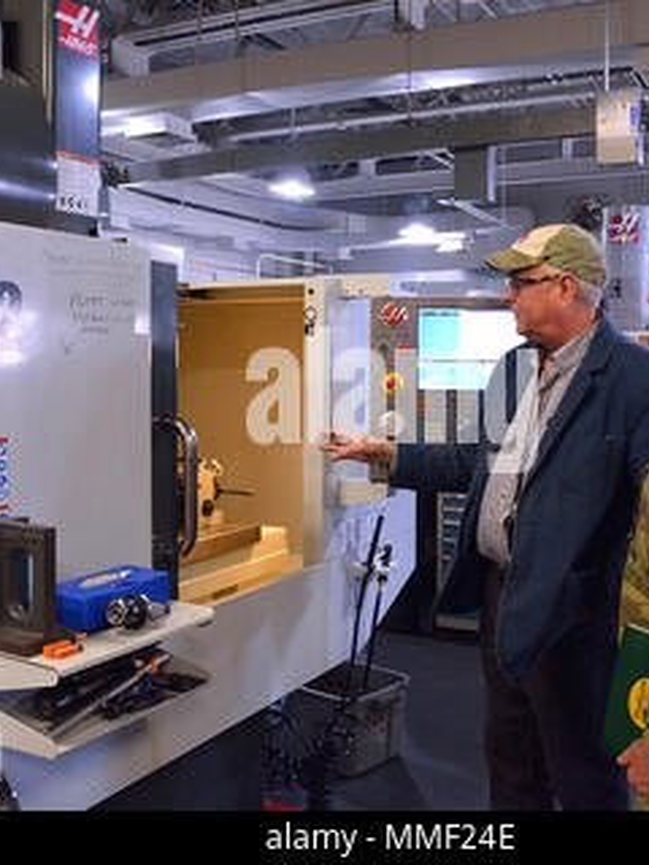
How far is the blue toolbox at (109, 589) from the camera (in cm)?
151.8
